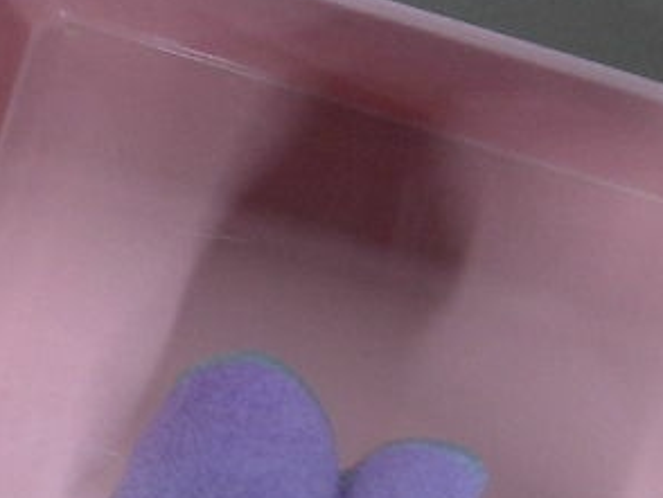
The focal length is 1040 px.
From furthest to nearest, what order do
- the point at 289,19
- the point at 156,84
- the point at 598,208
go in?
1. the point at 598,208
2. the point at 156,84
3. the point at 289,19

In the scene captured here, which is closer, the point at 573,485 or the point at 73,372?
the point at 73,372

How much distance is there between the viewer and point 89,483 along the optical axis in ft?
1.059

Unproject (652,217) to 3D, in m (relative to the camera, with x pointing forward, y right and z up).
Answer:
(0.343, 0.100, 0.010)

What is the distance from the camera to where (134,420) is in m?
0.324

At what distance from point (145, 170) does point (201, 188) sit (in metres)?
0.018

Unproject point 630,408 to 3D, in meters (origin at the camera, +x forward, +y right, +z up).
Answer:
(0.345, 0.095, -0.051)

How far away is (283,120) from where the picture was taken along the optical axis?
1.068ft

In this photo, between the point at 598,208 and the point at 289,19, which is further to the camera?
the point at 598,208

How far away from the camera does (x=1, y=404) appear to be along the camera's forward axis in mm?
317

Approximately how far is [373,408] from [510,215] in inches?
2.95

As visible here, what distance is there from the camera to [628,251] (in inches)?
13.47

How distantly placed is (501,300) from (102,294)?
126 mm

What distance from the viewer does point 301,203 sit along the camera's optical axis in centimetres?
32.7

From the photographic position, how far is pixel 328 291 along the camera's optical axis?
0.330m

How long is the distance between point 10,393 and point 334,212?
11.6 centimetres

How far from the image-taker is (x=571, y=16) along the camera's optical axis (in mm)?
340

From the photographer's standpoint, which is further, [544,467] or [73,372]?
[544,467]

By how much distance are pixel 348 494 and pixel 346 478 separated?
12mm

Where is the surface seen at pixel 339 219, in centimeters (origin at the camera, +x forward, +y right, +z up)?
(32.9, 0.2, 0.9)

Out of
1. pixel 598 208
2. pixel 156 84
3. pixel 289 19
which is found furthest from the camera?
pixel 598 208

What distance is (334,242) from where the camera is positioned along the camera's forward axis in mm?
329

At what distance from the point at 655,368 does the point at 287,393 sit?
0.185m
